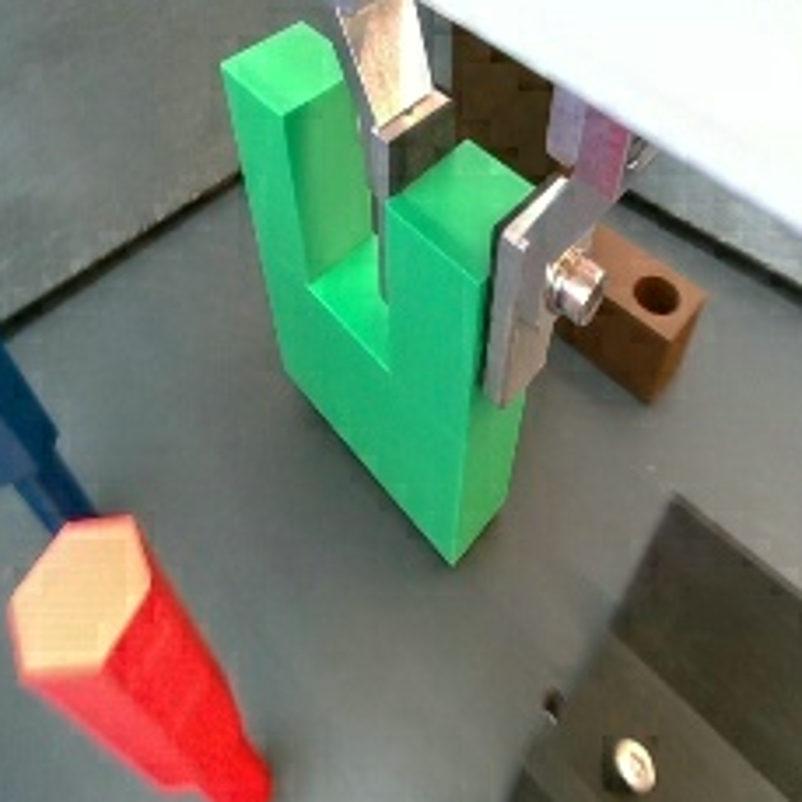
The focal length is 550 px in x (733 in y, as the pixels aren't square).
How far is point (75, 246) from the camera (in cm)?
27.7
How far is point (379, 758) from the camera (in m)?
0.171
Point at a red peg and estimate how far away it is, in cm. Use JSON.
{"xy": [99, 632], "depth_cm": 8.5}
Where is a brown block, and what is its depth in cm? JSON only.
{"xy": [646, 327], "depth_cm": 22.0}
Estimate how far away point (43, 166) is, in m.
0.269
